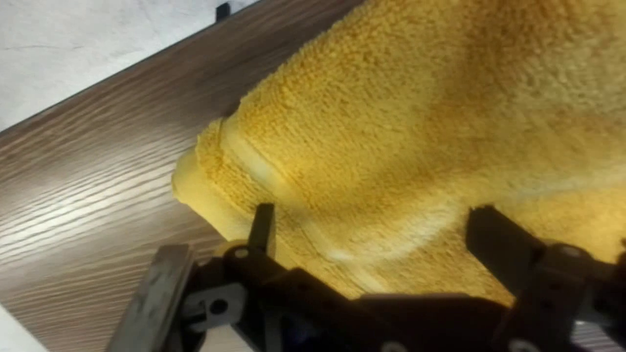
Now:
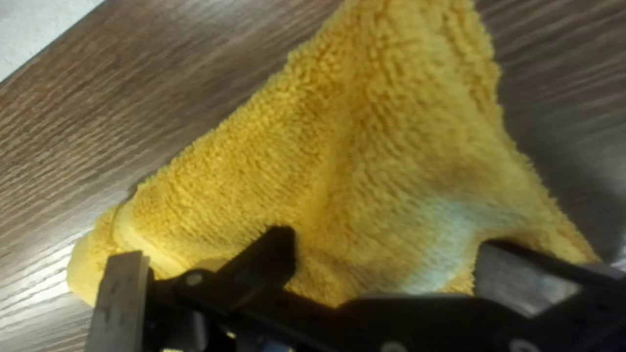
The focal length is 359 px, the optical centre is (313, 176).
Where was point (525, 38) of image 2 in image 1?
out of view
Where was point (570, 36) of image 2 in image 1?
out of view
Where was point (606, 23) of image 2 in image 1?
out of view
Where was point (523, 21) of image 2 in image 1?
out of view
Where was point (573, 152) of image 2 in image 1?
out of view
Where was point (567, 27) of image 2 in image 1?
out of view
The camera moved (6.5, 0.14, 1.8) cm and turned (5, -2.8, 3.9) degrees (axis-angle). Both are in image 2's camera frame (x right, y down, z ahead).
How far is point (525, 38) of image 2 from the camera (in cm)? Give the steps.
Same point in image 1: out of view, so can't triangulate
Estimated depth: about 11.2 cm
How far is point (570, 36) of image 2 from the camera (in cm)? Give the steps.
Same point in image 1: out of view, so can't triangulate
Estimated depth: about 11.0 cm
